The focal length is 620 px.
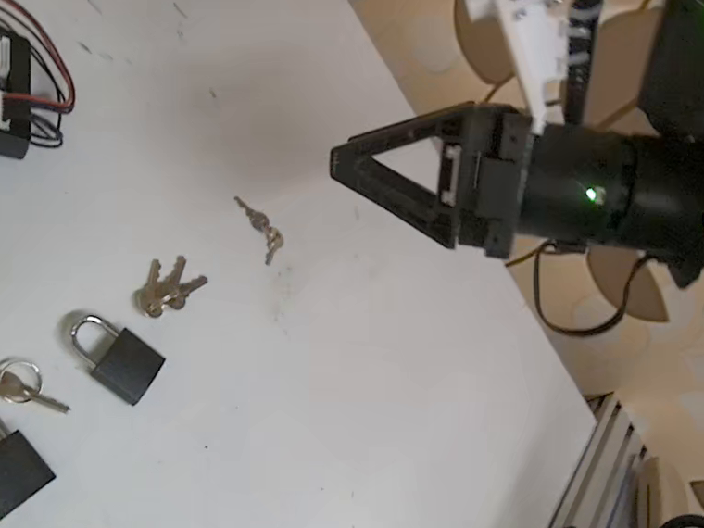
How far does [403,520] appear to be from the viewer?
1.401ft

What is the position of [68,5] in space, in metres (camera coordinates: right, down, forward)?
(-0.186, -0.154, 0.441)

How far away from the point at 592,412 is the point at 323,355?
369 millimetres

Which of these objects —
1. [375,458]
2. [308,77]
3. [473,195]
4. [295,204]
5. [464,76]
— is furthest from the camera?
[464,76]

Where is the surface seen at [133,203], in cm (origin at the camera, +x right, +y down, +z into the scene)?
(-13.7, -3.2, 40.4)

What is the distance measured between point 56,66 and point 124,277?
127mm

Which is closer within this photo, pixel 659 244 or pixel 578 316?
pixel 659 244

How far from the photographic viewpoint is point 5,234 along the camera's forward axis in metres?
0.34

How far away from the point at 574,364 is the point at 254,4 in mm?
504

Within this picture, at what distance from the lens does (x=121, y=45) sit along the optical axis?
455mm

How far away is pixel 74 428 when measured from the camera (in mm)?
317

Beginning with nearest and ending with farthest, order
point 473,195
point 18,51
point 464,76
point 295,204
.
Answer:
1. point 473,195
2. point 18,51
3. point 295,204
4. point 464,76

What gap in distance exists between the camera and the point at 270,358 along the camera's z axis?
0.42 meters

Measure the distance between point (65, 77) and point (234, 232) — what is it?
0.432 ft

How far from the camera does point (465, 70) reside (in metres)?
0.71

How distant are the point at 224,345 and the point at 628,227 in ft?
0.81

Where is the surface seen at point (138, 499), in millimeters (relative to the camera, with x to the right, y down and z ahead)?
(-114, 119, 320)

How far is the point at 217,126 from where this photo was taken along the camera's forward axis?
48.1 centimetres

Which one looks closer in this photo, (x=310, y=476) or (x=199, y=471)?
(x=199, y=471)

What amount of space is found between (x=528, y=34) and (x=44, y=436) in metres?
0.30

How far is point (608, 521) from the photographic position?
0.59m

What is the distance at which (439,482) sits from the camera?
0.47m

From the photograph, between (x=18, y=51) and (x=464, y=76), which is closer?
(x=18, y=51)
